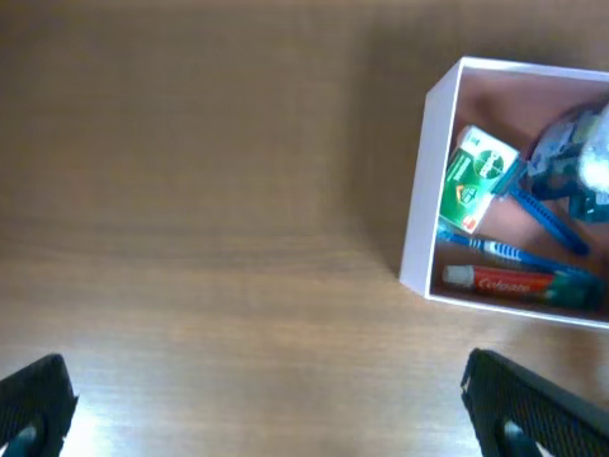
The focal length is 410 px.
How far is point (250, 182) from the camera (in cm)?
42.5
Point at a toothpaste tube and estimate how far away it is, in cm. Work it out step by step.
Location: (561, 290)
Opposite edges: (444, 270), (600, 295)
Span in pixels = √((600 − 444)² + (295 − 270)²) = 158 px
Real span ≈ 14.6 cm
Depth = focal length × real span ÷ span in pixels = 410 × 14.6 ÷ 158 = 37.9 cm
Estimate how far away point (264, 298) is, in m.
0.43
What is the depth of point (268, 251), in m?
0.42
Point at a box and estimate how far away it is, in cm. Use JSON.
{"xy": [508, 97], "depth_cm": 39.5}
